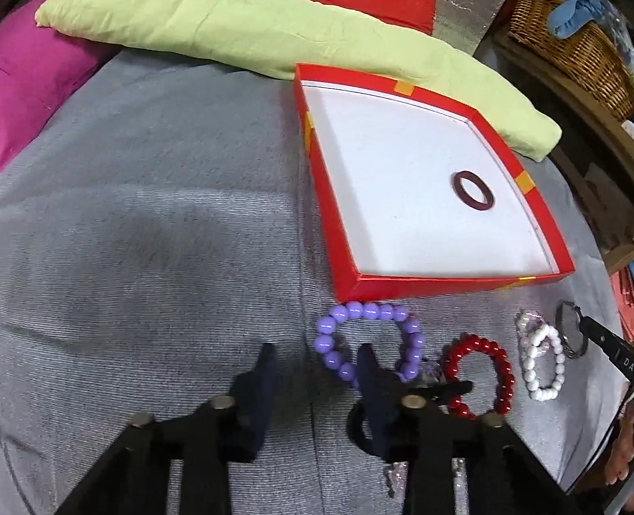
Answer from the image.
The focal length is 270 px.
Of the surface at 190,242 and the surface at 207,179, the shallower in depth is the surface at 190,242.
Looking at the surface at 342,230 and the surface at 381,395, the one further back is the surface at 342,230.
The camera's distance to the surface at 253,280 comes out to 13.9 cm.
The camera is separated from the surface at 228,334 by 12.1 cm.
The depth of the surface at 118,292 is 11.6 cm.
